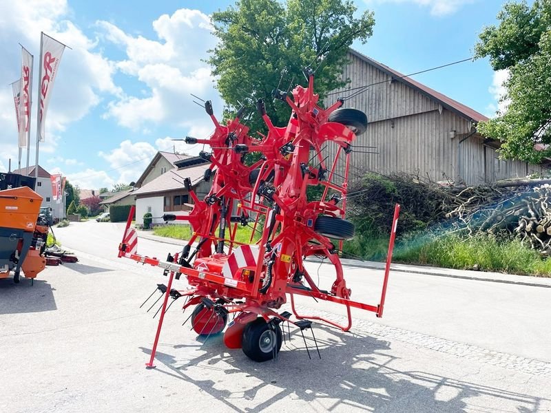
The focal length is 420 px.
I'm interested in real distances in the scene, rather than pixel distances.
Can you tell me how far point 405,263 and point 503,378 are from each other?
35.9 feet

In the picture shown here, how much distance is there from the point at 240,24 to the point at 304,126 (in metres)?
18.0

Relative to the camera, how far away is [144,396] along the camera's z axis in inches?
151

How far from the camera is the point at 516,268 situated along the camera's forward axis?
12.5 meters

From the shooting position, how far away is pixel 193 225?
639 cm

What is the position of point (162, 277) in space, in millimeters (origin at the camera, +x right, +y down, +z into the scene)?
(-2777, 1758, 10422)

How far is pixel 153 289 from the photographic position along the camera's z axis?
356 inches

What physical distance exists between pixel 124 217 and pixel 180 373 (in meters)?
50.3

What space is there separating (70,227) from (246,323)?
40273 millimetres

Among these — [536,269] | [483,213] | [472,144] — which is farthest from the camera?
[472,144]

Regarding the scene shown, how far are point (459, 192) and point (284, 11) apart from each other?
12.8 metres

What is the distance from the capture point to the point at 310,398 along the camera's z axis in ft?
12.6

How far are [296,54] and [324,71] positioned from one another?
178 cm

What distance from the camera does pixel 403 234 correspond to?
1606cm

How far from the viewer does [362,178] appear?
17.2m

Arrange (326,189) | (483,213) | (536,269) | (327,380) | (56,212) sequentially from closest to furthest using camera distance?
1. (327,380)
2. (326,189)
3. (536,269)
4. (483,213)
5. (56,212)

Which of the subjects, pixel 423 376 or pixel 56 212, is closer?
pixel 423 376

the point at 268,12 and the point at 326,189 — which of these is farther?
the point at 268,12

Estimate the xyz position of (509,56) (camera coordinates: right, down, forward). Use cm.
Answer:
(878, -565, 1587)

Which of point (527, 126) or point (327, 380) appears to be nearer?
point (327, 380)

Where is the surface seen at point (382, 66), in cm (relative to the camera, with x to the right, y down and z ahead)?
(561, -734, 2214)

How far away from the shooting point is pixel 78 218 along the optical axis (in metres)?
60.5

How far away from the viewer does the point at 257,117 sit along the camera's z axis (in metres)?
20.4
